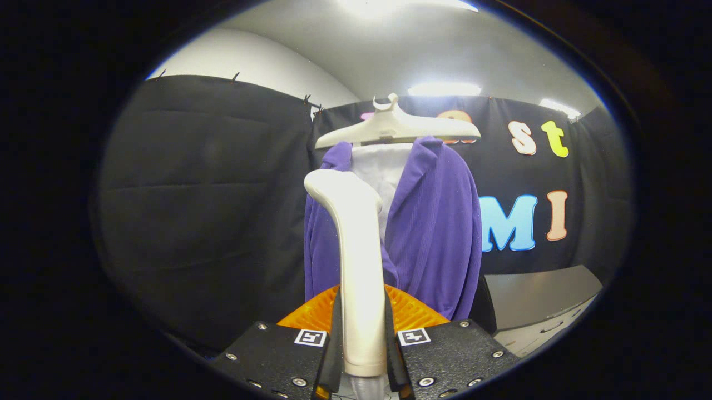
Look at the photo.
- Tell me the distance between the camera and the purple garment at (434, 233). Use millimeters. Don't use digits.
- two hundred ninety millimetres
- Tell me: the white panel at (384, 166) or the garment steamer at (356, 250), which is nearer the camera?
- the garment steamer
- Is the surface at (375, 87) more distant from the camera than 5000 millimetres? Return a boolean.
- false
